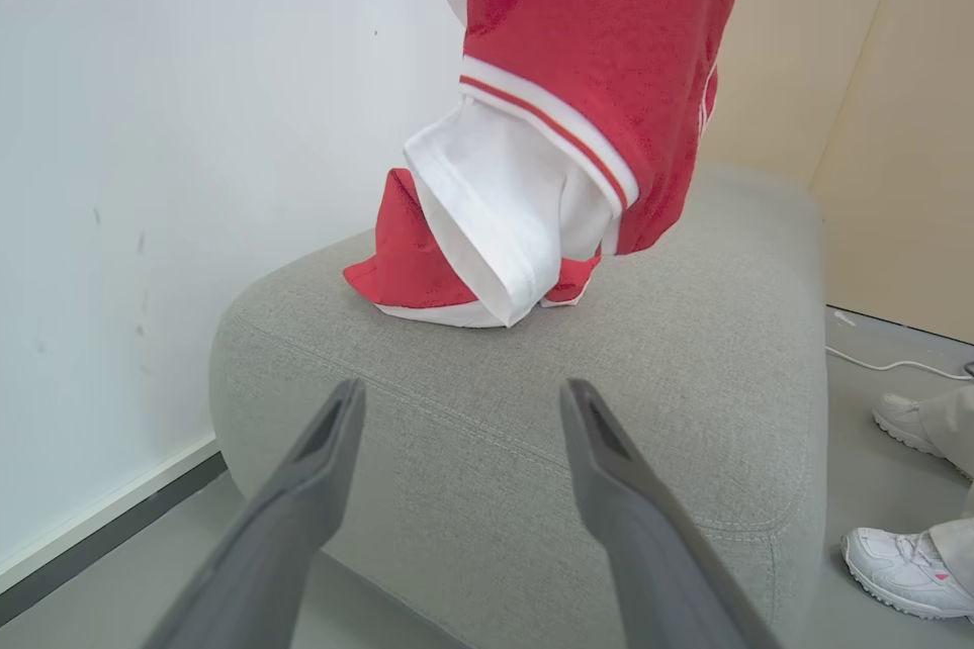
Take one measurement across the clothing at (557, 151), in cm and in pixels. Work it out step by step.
Real size ≈ 13.2 cm
Endpoints: (458, 107), (682, 206)
Apparent size = √((682 − 458)² + (206 − 107)²) = 245 px
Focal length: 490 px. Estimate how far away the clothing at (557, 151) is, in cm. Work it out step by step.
Distance from the camera = focal length × real size / apparent size = 490 × 13.2 / 245 = 26.4 cm
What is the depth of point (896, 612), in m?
0.59
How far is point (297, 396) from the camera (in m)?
0.42
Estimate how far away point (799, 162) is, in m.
1.22
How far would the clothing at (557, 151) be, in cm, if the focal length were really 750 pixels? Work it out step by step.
Distance from the camera = focal length × real size / apparent size = 750 × 13.2 / 245 = 40.4 cm
